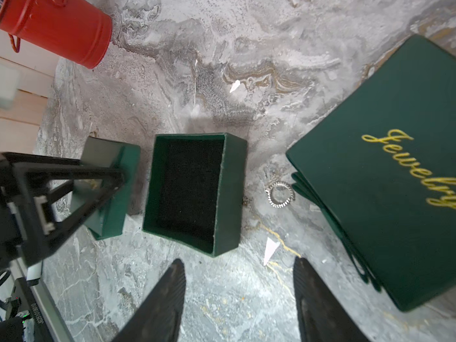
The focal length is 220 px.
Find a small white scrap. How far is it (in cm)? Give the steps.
Position in the image: (272, 245)
Opposite edges: (263, 263), (273, 241)
Span in pixels = sqrt((273 - 263)^2 + (263 - 241)^2) = 24 px
Actual span ≈ 1.7 cm
Depth = focal length * actual span / span in pixels = 220 * 1.7 / 24 = 15.6 cm
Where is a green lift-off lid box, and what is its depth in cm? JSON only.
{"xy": [194, 200], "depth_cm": 18.9}
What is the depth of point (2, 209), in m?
0.145
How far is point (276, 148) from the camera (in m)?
0.170
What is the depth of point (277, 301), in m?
0.152
